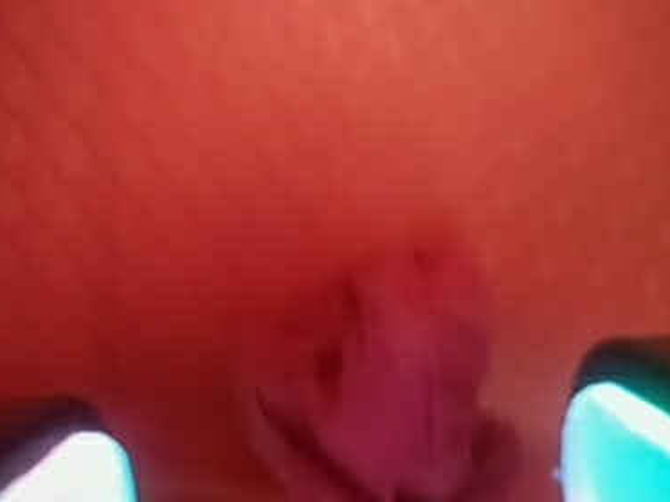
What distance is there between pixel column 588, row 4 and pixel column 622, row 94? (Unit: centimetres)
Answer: 1.8 cm
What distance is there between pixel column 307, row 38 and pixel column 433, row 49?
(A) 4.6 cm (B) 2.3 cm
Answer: (B) 2.3 cm
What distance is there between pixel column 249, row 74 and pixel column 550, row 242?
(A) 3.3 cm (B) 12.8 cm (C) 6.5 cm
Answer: (C) 6.5 cm
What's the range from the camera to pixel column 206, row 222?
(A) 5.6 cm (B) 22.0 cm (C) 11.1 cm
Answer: (C) 11.1 cm
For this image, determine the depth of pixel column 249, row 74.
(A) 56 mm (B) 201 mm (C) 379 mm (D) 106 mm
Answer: (D) 106 mm
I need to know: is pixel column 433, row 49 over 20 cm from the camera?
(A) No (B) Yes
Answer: (A) No
